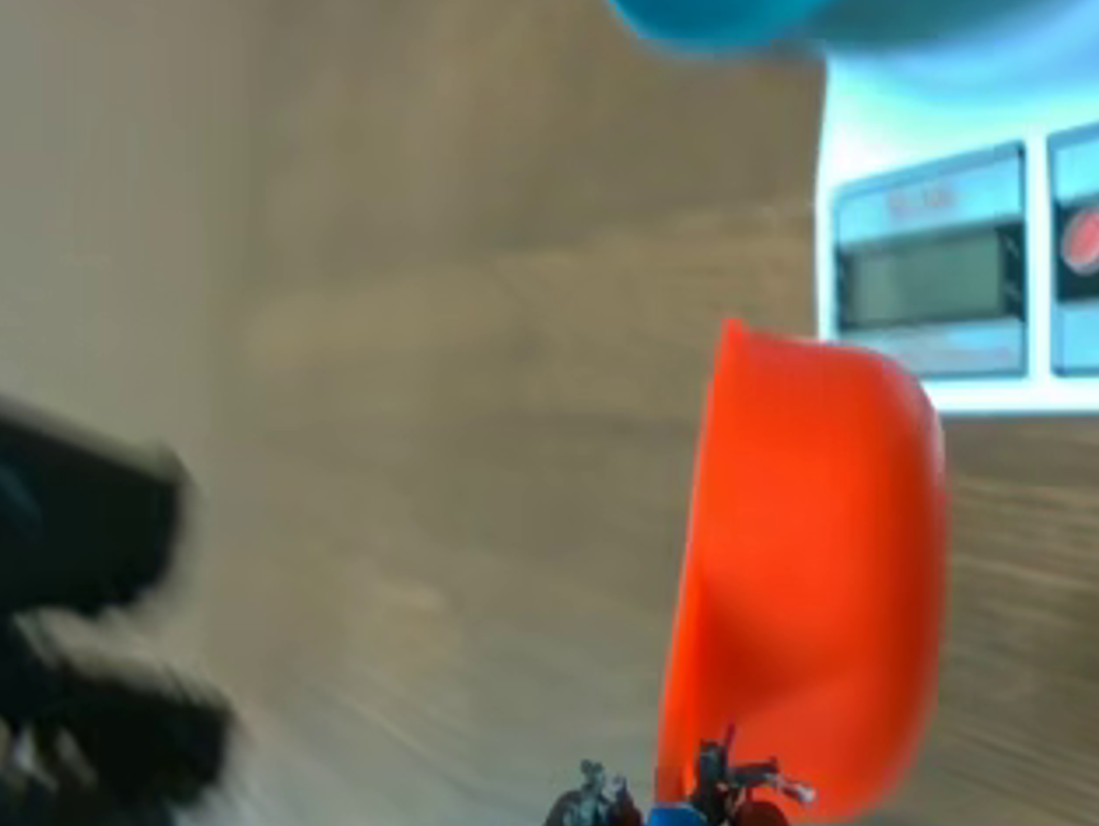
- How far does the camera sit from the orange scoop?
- Somewhere near 120 millimeters.
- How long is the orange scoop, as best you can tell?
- That's around 48 millimeters.
